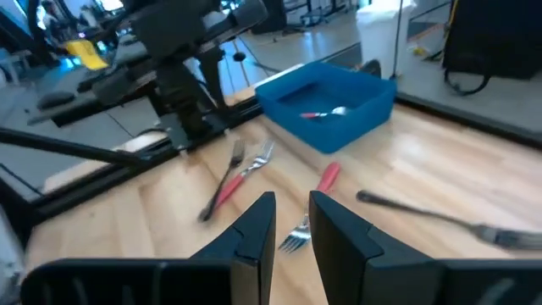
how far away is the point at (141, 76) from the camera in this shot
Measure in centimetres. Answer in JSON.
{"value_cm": 27.3}
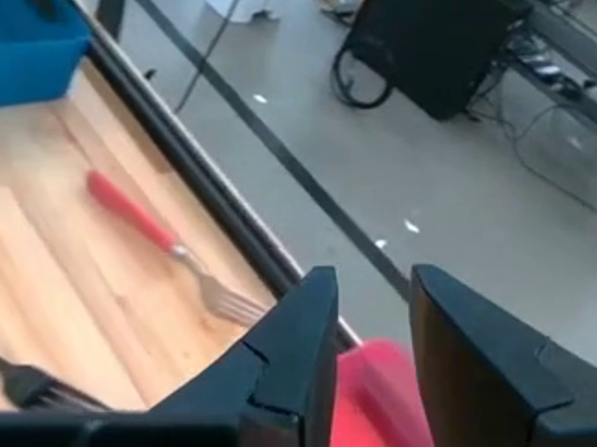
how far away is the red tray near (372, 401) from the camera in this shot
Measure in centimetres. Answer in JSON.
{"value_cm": 42.9}
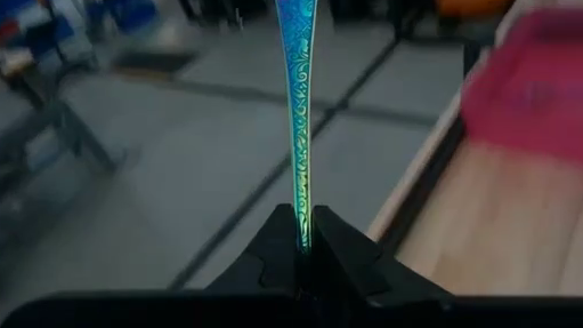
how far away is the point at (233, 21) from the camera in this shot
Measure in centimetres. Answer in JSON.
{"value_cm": 372.8}
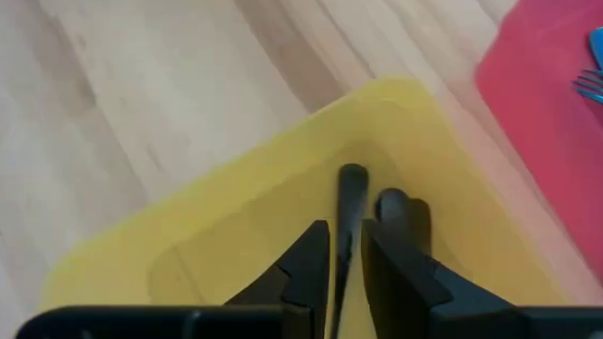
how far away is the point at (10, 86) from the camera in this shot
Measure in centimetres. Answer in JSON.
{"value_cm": 23.4}
